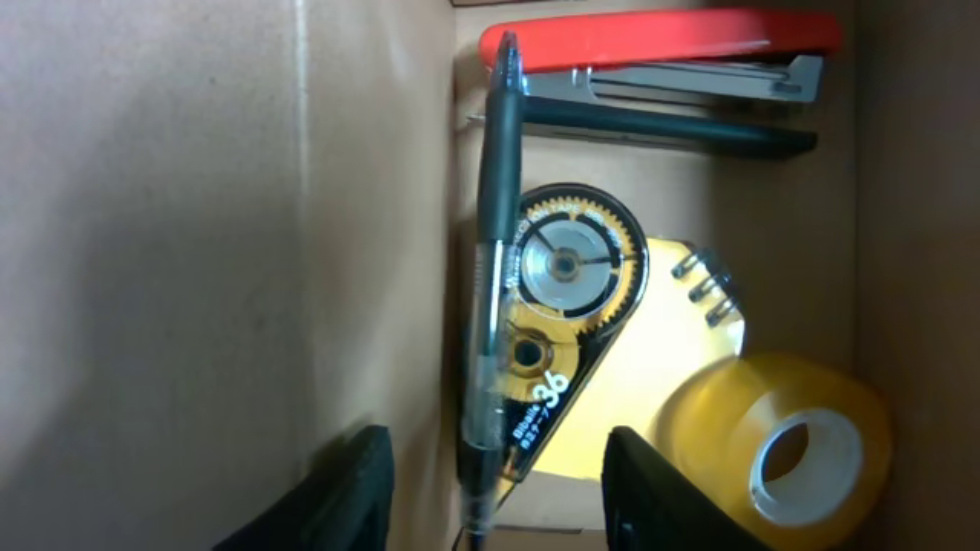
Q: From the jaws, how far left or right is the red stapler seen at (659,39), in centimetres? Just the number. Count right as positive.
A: +4.5
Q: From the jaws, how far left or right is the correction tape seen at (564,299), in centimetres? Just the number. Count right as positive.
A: +2.1
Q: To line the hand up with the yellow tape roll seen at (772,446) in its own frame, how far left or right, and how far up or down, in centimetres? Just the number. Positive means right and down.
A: +7.9, +3.1
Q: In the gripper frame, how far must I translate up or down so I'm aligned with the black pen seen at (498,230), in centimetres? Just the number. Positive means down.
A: -3.0
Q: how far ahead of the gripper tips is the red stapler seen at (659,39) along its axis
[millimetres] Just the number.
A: 75
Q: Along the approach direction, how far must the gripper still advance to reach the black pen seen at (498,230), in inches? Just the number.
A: 1.6
